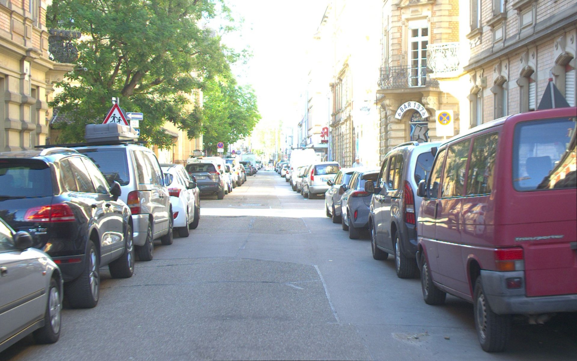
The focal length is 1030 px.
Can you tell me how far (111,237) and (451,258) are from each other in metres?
3.99

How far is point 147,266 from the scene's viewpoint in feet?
50.2

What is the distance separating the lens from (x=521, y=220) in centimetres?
777

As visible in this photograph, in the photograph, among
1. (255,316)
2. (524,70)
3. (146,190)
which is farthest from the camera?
(524,70)

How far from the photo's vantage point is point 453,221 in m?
9.79

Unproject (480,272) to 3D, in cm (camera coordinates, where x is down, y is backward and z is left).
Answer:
(82, -892, -168)

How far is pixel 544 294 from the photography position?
7.78m

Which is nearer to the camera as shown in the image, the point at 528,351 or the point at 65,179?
the point at 528,351

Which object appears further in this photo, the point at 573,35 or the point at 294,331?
the point at 573,35

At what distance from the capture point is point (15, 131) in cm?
2495

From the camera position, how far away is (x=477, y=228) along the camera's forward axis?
8706 mm

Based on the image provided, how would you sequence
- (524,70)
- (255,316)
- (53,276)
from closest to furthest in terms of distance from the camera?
(53,276)
(255,316)
(524,70)

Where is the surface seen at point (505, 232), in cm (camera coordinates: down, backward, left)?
(42, -784, -167)

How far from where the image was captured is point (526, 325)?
28.3ft

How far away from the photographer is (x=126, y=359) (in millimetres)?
8062

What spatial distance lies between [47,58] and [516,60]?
12191 mm

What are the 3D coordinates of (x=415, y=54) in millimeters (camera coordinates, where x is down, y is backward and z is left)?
(-5307, -44884, -5620)

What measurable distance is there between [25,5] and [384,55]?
1268 inches

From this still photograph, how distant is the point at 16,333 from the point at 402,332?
3690 mm

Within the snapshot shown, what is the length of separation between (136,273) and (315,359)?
6.05 metres

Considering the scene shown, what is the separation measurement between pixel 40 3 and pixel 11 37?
372 centimetres

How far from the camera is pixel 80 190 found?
1096cm

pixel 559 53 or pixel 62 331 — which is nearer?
pixel 62 331
